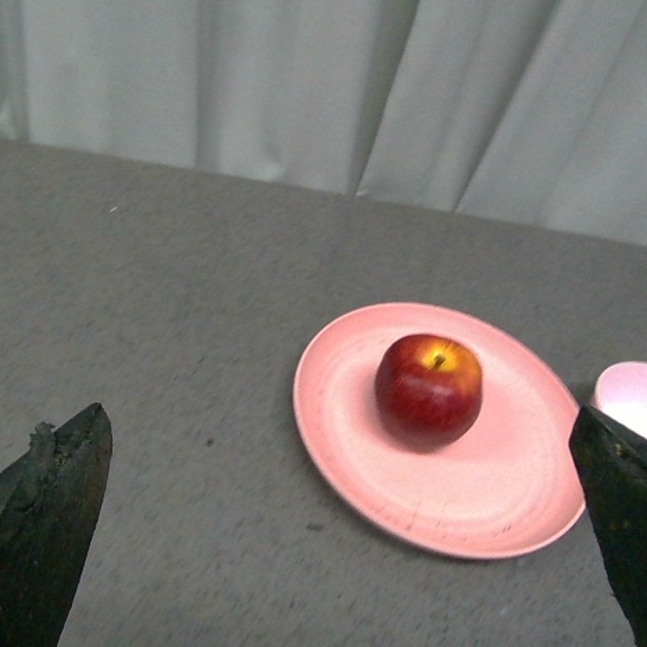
Estimate the apple at (428, 379)'s real width, not how big it looks in the image. [m] Reply in plain English. -> Roughly 0.072m.
